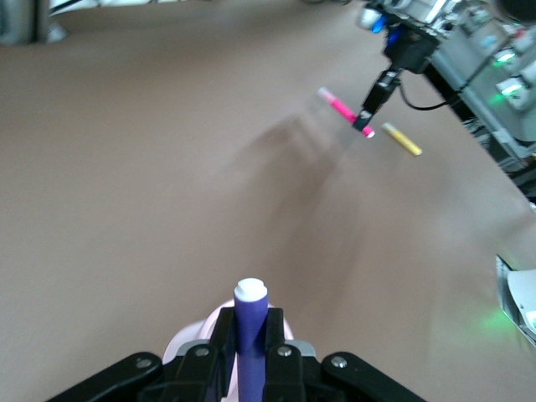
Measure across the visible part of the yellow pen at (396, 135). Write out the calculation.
Real span ~ 13.1 cm
Edges: (384, 124), (419, 154)
Apparent span = sqrt((419 - 384)**2 + (154 - 124)**2) = 46 px
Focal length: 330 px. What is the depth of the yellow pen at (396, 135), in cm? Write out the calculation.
Distance from the camera = focal length * real span / apparent span = 330 * 13.1 / 46 = 94.0 cm
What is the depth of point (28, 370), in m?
0.26
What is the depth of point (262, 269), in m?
0.43
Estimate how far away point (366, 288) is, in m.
0.52
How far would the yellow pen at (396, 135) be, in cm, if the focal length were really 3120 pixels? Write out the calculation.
Distance from the camera = focal length * real span / apparent span = 3120 * 13.1 / 46 = 888.5 cm
